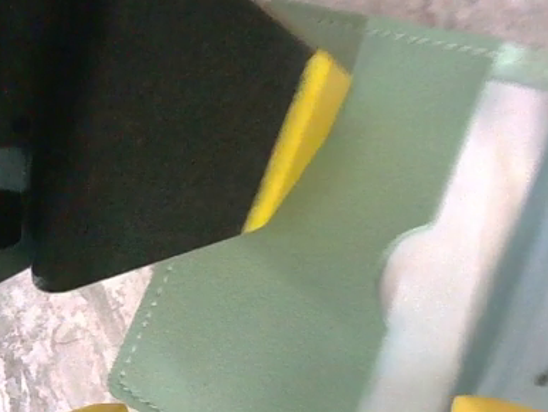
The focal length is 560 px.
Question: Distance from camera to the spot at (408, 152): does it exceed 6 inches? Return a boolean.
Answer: false

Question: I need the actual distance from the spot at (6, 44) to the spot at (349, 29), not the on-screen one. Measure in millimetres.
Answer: Roughly 83 millimetres.

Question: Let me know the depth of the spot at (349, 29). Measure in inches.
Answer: Looks like 5.2 inches.

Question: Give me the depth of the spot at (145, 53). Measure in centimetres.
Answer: Close to 7.3 centimetres.

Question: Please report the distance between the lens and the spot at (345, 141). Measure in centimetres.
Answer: Roughly 12.8 centimetres from the viewpoint.

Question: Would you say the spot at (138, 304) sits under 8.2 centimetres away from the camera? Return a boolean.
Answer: false

